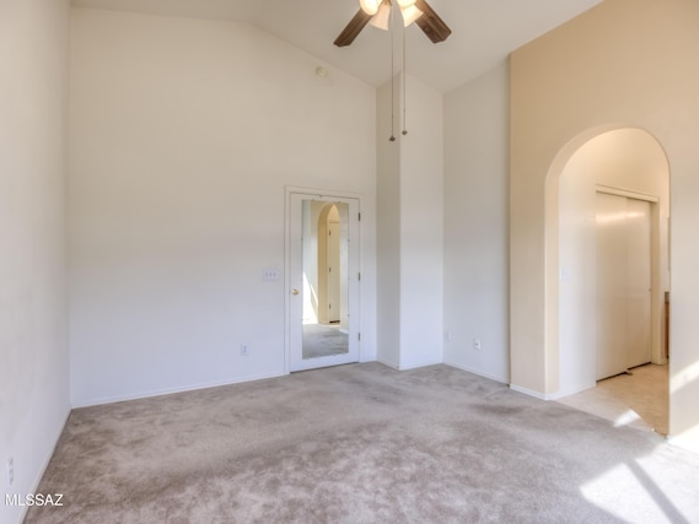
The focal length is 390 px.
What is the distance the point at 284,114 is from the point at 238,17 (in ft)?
3.42

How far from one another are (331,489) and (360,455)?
415 mm

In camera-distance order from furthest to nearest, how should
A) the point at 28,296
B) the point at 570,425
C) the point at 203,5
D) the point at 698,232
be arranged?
the point at 203,5 > the point at 570,425 > the point at 698,232 > the point at 28,296

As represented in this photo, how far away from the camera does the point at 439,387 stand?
3998 mm

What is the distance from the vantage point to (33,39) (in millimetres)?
2294

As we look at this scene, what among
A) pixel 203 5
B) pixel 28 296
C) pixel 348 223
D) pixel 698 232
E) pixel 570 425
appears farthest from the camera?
pixel 348 223

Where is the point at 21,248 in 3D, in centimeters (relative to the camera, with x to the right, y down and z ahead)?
(-176, -7, 206)

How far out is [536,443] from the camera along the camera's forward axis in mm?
2764

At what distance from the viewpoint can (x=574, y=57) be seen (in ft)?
10.9

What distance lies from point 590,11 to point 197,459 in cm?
459

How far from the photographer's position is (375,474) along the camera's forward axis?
2373 mm

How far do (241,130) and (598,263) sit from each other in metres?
4.12

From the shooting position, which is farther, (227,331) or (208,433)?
(227,331)

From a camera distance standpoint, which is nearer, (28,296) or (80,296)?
(28,296)

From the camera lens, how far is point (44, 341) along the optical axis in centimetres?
254

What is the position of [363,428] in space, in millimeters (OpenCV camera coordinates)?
(106, 1308, 3020)

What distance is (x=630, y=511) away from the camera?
2034 mm

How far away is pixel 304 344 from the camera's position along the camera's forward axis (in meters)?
4.57

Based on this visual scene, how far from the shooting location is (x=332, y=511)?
2.03 meters

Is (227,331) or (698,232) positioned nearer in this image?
(698,232)

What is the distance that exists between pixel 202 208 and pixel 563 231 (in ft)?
11.8

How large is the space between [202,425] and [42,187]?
2071mm

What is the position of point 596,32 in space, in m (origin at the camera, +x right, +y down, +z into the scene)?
(2.03, -1.89, 3.17)
